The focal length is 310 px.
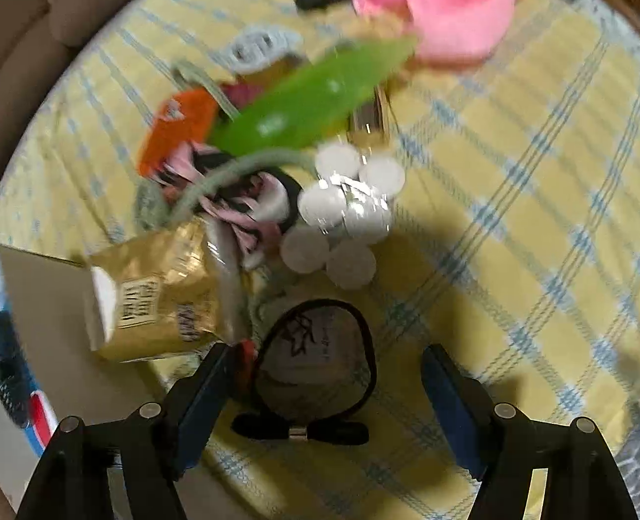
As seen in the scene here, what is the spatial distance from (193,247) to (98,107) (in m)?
0.192

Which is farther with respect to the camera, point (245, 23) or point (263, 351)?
point (245, 23)

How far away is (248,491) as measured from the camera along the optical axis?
118mm

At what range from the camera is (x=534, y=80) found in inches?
4.75

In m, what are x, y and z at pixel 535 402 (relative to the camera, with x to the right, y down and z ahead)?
(0.098, 0.064, 0.103)

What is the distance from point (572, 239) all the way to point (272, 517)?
203mm

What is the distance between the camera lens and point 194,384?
8.2 cm

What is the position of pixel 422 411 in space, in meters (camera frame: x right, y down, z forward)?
(0.043, 0.064, 0.114)

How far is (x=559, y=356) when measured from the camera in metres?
0.103

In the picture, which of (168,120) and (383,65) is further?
(168,120)

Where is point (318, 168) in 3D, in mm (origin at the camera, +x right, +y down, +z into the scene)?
(-1, -39, 126)

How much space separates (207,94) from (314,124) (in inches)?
2.40

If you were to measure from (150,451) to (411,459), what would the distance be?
0.355 feet

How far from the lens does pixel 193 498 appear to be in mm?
94

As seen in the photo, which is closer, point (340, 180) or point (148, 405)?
point (148, 405)

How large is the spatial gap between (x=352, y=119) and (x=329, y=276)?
6.8cm

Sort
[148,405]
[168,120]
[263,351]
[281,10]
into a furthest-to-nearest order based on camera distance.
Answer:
[281,10] → [168,120] → [263,351] → [148,405]

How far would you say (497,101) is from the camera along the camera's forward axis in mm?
124

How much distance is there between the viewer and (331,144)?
126 mm

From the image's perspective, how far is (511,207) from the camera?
0.117m

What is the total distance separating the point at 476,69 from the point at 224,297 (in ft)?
0.559

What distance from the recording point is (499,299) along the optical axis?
0.372ft

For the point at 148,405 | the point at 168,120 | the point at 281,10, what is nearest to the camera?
the point at 148,405
